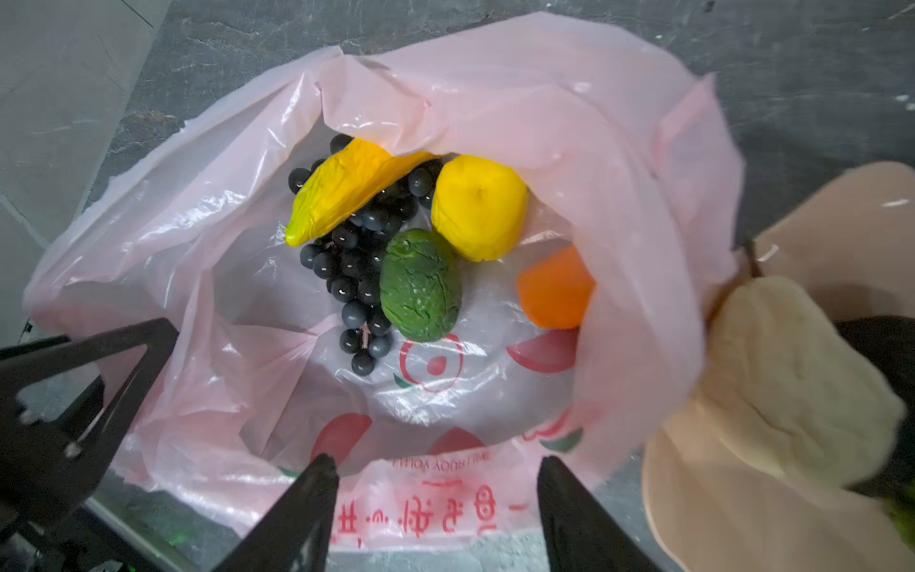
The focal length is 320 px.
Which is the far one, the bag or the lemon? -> lemon
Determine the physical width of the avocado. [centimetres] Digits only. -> 5.2
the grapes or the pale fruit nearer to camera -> pale fruit
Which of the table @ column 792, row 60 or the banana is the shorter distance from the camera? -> banana
